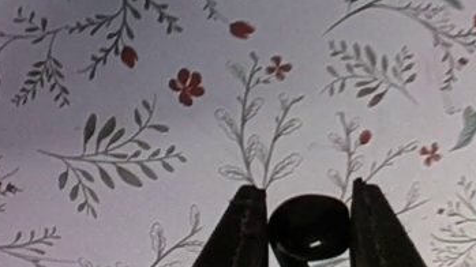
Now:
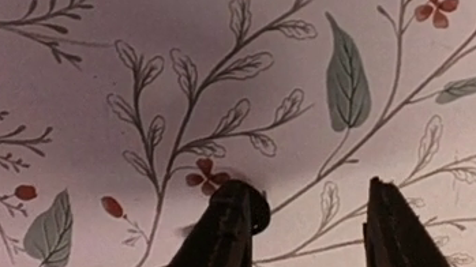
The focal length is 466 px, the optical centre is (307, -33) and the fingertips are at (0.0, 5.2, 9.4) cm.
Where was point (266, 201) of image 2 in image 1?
out of view
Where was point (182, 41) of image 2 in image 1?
[122, 257]
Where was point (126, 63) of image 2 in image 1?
out of view
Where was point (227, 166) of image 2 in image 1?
out of view
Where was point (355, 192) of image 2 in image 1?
out of view
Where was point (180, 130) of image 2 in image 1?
out of view
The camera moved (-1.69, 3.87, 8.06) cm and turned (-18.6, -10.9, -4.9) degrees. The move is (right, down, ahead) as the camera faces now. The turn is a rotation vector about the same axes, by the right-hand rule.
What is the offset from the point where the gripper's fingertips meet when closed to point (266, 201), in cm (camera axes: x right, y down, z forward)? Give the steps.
In image 1: out of view, so can't triangulate
Depth ~ 12.7 cm
Right of the camera ~ -1.2 cm
Down from the camera ~ 7.0 cm
Offset = (right, down, depth) - fingertips = (-1.2, 7.0, 12.7) - (0.0, 5.2, 9.4) = (-1.2, 1.8, 3.3) cm
If I closed now, would that point be between the fingertips? no
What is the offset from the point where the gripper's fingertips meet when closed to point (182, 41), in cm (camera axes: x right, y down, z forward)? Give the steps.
In image 1: (122, 257)
Lens distortion: too large to triangulate
Depth ~ 13.1 cm
Right of the camera ~ -3.7 cm
Down from the camera ~ 2.2 cm
Offset = (right, down, depth) - fingertips = (-3.7, 2.2, 13.1) - (0.0, 5.2, 9.4) = (-3.7, -3.0, 3.7) cm
If I closed now, would that point be between the fingertips? no
